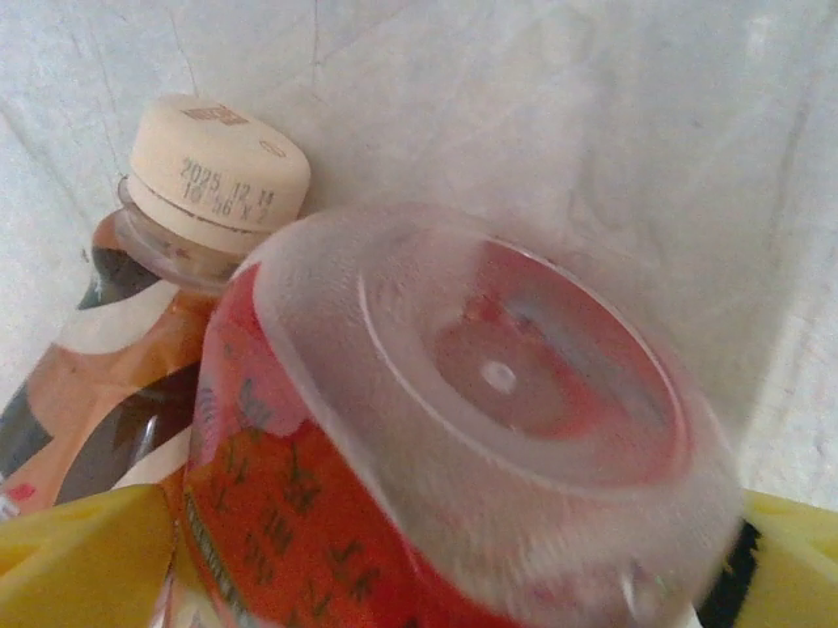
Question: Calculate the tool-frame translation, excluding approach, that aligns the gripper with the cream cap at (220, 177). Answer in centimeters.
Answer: 3.5 cm left, 5.5 cm up.

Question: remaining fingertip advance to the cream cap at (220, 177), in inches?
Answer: 0.9 in.

